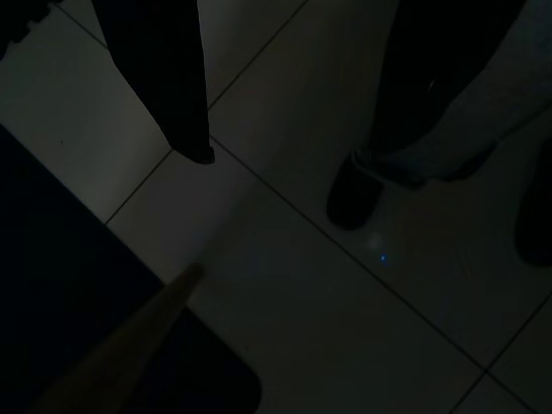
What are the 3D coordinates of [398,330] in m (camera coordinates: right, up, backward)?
(0.182, -0.185, -0.614)

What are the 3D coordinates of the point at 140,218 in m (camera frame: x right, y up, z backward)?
(-0.228, -0.020, -0.672)

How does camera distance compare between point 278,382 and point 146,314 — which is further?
point 278,382

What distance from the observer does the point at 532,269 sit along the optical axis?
610 millimetres

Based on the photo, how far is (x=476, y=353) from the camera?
1.968 feet

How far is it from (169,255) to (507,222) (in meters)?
0.527

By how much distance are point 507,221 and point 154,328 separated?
52.9 cm

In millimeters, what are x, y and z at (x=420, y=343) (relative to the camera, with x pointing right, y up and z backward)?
(214, -202, -609)

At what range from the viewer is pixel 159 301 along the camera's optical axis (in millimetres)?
474

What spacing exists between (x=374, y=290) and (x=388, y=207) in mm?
131

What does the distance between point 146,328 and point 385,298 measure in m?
0.369

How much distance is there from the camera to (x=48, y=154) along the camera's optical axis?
0.706 m

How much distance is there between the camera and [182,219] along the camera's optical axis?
66.6 centimetres

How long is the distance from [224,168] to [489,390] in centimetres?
51.6

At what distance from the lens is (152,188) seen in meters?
0.679

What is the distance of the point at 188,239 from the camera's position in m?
0.660

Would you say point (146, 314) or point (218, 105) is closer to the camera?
point (146, 314)

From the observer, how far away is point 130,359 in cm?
34.9

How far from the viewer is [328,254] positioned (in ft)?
2.102

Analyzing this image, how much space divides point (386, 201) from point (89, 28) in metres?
0.627
